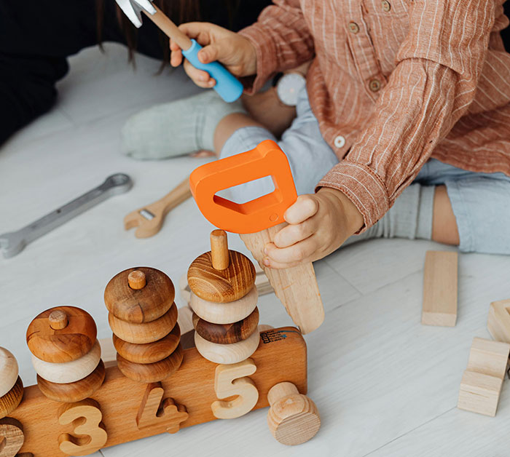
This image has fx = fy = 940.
- Grasp planning: width of the blue tool handle @ [217, 73]?
- 23 mm.
- Grasp planning: width of the wooden stacking ring @ [140, 297]?
- 49 mm.
- The length of the wooden toy tool @ [261, 221] is what?
- 135 mm.
- Estimate depth: the wooden toy tool @ [261, 221].
- 664 mm.
